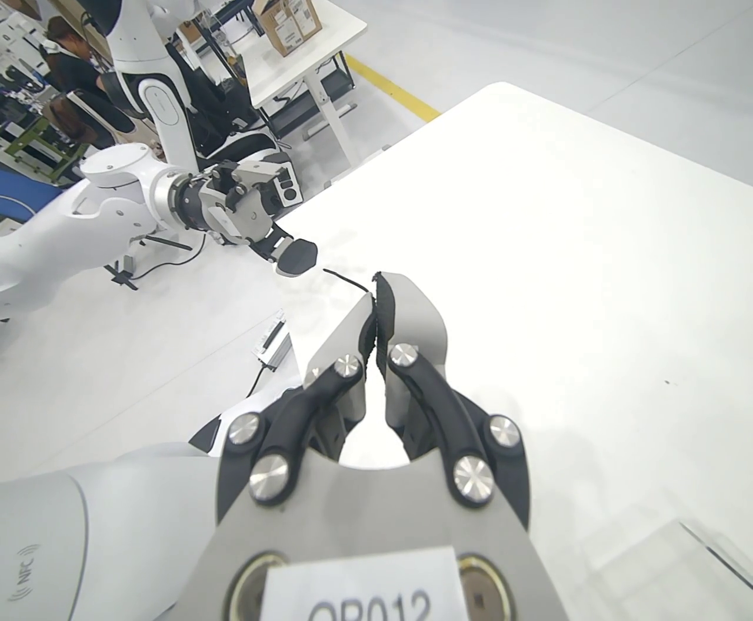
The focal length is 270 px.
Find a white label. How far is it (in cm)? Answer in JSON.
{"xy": [416, 585], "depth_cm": 4.2}
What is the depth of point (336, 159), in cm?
179.8
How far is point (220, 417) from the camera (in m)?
0.799
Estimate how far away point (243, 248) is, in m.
1.714
